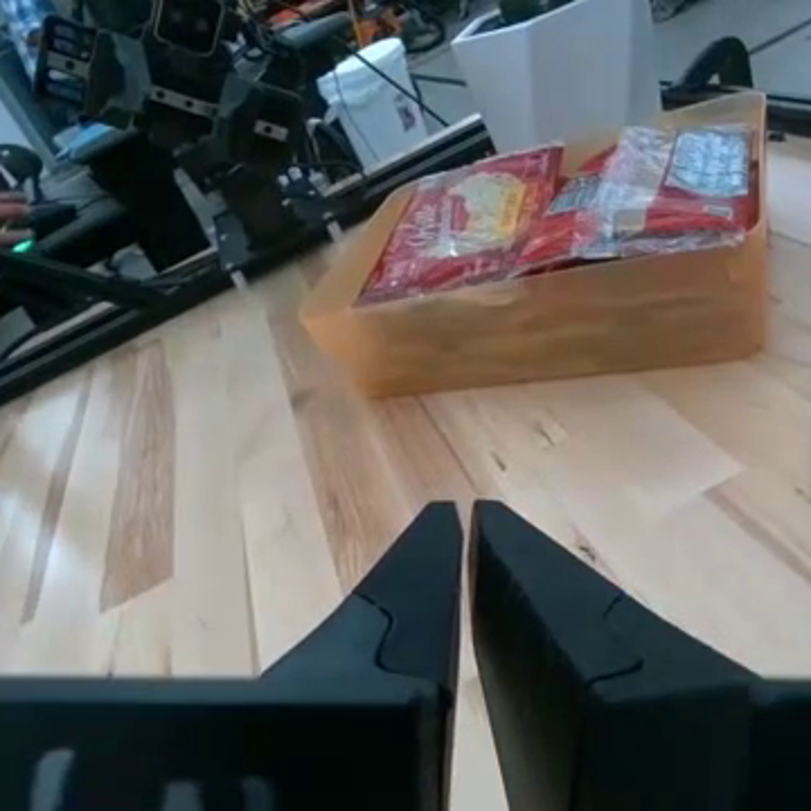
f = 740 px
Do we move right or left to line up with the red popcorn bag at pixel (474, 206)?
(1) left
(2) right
2
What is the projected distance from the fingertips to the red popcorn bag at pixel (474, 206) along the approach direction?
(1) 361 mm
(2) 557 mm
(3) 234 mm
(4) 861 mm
1
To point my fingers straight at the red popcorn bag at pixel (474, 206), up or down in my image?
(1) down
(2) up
2
